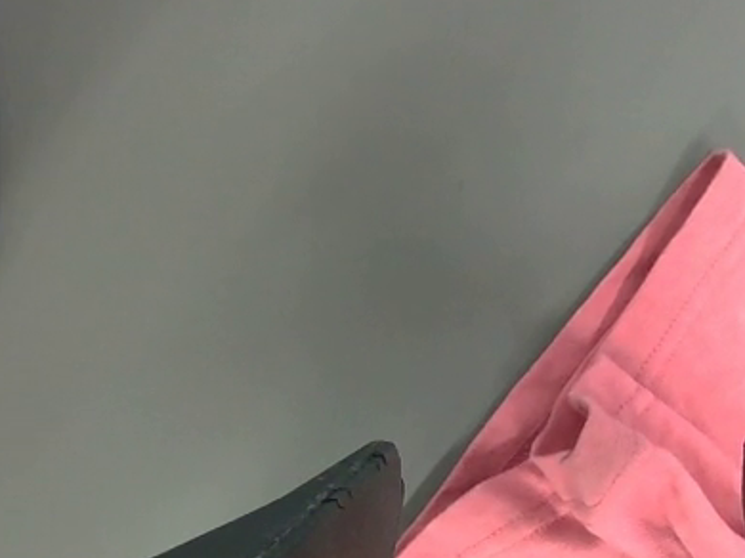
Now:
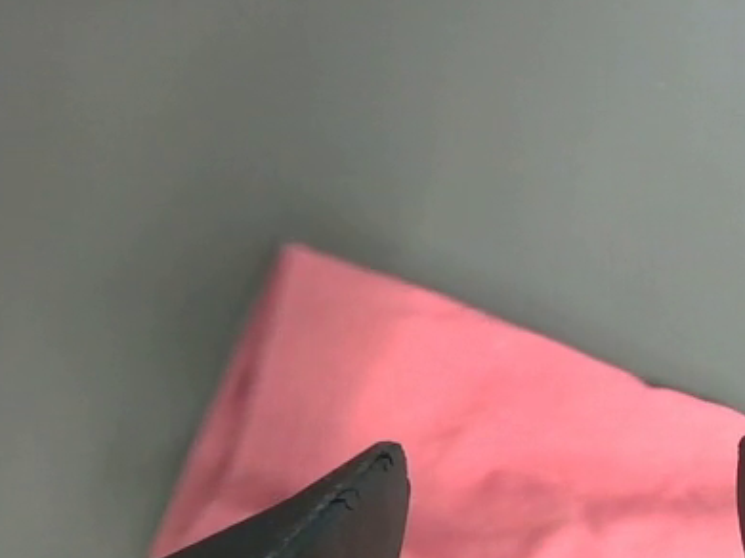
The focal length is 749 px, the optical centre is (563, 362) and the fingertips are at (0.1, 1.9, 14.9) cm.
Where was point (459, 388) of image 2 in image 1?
out of view
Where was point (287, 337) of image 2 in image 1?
[696, 235]
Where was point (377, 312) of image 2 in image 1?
out of view
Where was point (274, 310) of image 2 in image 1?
[690, 207]
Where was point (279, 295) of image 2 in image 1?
[700, 195]
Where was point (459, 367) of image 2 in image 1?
out of view
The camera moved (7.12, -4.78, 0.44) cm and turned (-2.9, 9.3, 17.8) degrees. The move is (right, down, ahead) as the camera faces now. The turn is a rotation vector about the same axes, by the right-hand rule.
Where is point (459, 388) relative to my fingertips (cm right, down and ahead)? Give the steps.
In image 1: out of view, so can't triangulate
Depth by eye ≈ 24.8 cm
Right of the camera = (x - centre x) × depth / focal length = (459 - 563) × 24.8 / 749 = -3.4 cm
Down from the camera = (y - centre y) × depth / focal length = (388 - 362) × 24.8 / 749 = 0.9 cm
Offset = (right, down, depth) - fingertips = (-3.4, 0.9, 24.8) - (0.1, 1.9, 14.9) = (-3.5, -1.0, 9.9) cm
Between the fingers? no
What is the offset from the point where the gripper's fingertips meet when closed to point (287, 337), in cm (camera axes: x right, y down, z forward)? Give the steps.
In image 1: (696, 235)
Lens distortion: small
Without the rotation = (696, 235) rotated by (2.9, -9.3, -17.8) degrees = (525, 182)
Parallax in x = 525 - 287 = 238 px
Pixels from centre = 525 - 563 = -38 px
Depth = (focal length × move right - pixels from centre × move ahead) / parallax = (749 × 7.12 - (-38) × 0.44) / 238 = (5332.88 - (-16.72)) / 238 = 5349.6 / 238 = 22.5 cm
Right of the camera = (x - centre x) × depth / focal length = (287 - 563) × 22.5 / 749 = -8.3 cm
Down from the camera = (y - centre y) × depth / focal length = (337 - 362) × 22.5 / 749 = -0.8 cm
Offset = (right, down, depth) - fingertips = (-8.3, -0.8, 22.5) - (0.1, 1.9, 14.9) = (-8.4, -2.7, 7.6) cm
Between the fingers? no
